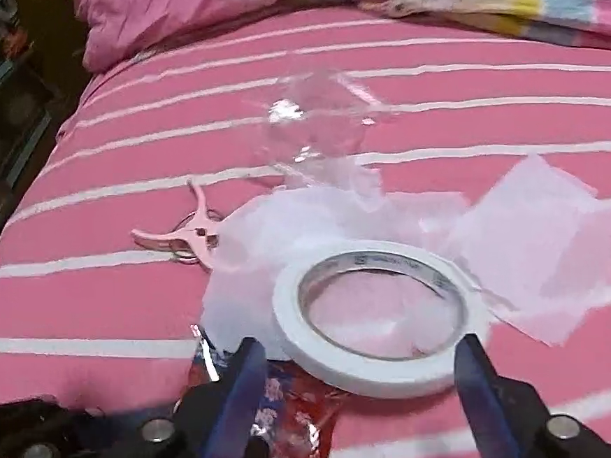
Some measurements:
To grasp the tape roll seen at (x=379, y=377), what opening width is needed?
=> About 104 millimeters
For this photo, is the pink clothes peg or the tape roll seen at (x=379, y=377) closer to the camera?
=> The tape roll
